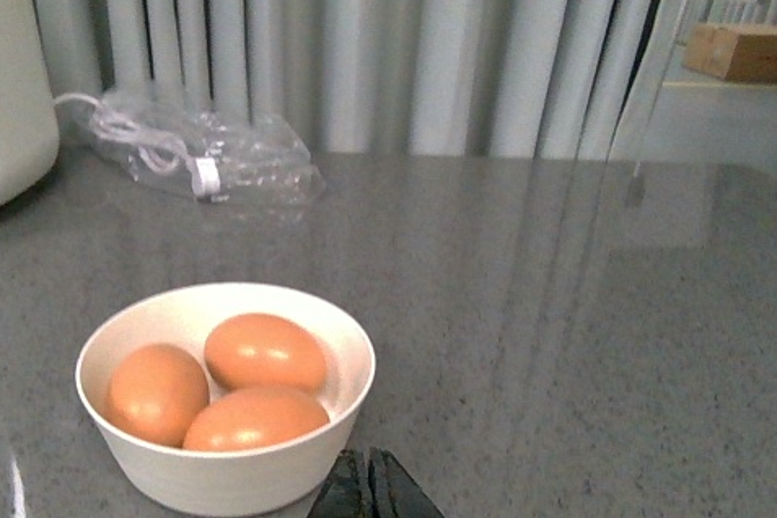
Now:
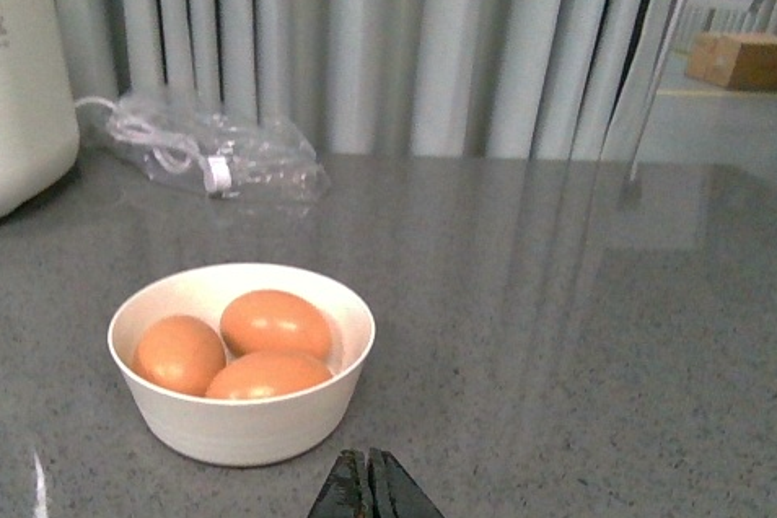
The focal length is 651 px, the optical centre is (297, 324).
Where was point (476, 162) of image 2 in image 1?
[478, 161]
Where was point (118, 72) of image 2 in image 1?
[101, 66]
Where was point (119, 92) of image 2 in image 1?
[103, 87]
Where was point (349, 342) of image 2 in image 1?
[346, 374]
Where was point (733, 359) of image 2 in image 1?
[763, 384]
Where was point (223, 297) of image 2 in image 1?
[208, 321]
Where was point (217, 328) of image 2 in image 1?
[200, 357]
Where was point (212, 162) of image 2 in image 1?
[200, 163]
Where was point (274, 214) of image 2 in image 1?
[266, 219]
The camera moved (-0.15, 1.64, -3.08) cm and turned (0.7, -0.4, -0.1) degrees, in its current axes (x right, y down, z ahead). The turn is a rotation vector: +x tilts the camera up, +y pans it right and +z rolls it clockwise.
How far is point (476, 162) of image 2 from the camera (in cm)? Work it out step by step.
Match in image 1: (478, 161)
Lens distortion: small
Corrected for the turn = (478, 161) rotated by (-0.7, 0.4, 0.1) degrees = (483, 169)
Disparity in x = 483 - 476 = 7 px, too small to triangulate
Depth by eye ~ 69.3 cm
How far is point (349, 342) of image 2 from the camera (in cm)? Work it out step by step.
Match in image 1: (346, 374)
Lens distortion: small
Corrected for the turn = (346, 374) rotated by (-0.7, 0.4, 0.1) degrees = (351, 382)
Disparity in y = 382 - 342 = 40 px
Pixels from centre = 382 - 324 = 58 px
Depth = (focal length * move down - pixels from centre * move ahead) / disparity = (651 * 1.64 - 58 * (-3.08)) / 40 = (1067.64 - (-178.64)) / 40 = 1246.28 / 40 = 31.2 cm
